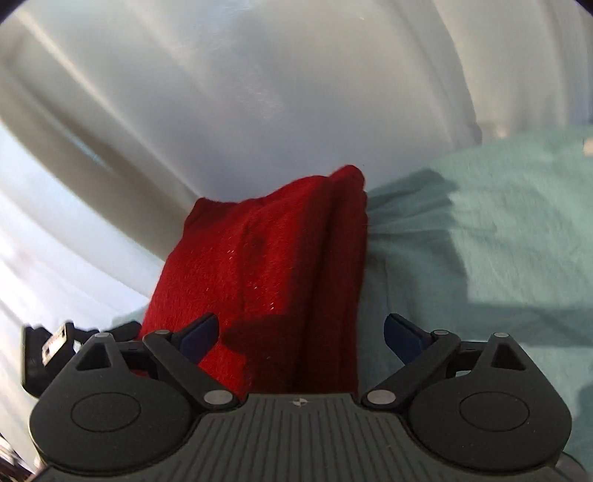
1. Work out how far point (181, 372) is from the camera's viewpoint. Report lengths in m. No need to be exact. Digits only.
0.06
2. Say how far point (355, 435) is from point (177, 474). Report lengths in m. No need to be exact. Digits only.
0.03
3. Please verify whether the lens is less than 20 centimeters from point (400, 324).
yes
